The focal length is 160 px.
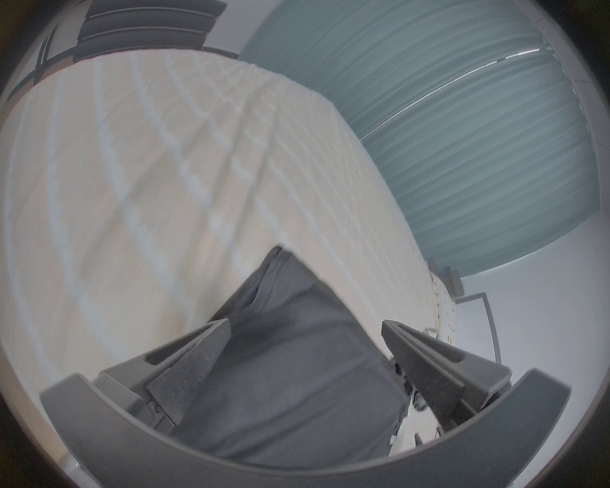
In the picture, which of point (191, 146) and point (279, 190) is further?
point (279, 190)

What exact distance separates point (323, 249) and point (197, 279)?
0.668 ft

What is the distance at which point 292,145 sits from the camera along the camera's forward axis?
1.116 ft

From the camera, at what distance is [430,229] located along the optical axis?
1302 millimetres

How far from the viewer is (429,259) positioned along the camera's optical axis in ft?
4.853

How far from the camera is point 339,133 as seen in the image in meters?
0.664

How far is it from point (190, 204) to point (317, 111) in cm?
70.5

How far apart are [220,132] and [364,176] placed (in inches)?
24.25

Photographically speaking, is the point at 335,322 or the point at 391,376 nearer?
the point at 335,322

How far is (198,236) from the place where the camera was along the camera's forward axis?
151 millimetres

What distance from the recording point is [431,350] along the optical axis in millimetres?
51

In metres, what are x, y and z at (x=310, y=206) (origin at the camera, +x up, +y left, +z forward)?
(0.069, -0.011, 0.305)

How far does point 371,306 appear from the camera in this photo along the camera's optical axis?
1.130 ft

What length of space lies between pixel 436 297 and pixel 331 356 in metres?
1.261

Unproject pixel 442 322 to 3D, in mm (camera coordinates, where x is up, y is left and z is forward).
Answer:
(-517, -904, 818)

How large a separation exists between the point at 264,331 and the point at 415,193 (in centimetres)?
154.6

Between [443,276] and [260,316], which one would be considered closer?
[260,316]

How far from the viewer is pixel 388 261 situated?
0.510m

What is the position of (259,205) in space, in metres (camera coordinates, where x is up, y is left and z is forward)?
(0.054, 0.063, 0.223)

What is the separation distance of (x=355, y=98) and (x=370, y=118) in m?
0.215

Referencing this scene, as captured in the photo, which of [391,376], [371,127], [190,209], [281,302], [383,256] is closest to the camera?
[190,209]

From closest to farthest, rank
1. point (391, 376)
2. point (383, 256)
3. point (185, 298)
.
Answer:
point (185, 298) → point (391, 376) → point (383, 256)

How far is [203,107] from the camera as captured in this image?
196 millimetres
